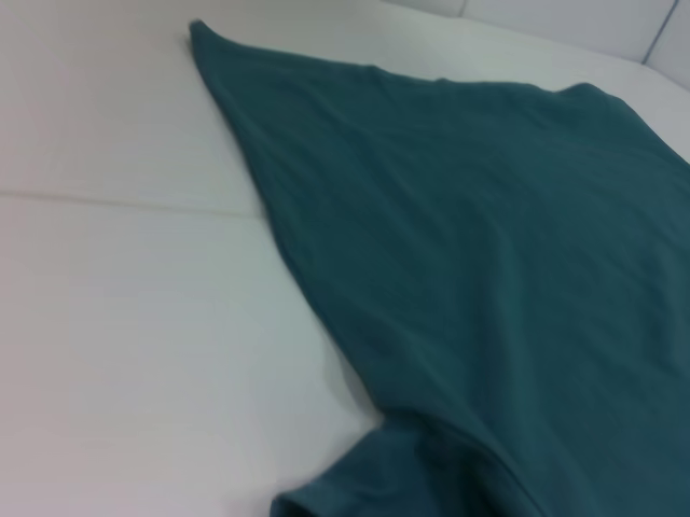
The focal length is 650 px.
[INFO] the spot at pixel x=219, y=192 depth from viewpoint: 382 millimeters.
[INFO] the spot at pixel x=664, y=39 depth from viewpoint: 1093 millimeters.
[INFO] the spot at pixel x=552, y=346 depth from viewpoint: 348 millimeters.
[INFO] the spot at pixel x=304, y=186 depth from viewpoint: 413 millimeters.
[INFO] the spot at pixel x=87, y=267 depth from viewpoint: 297 millimeters.
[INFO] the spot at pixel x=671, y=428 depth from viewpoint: 321 millimeters.
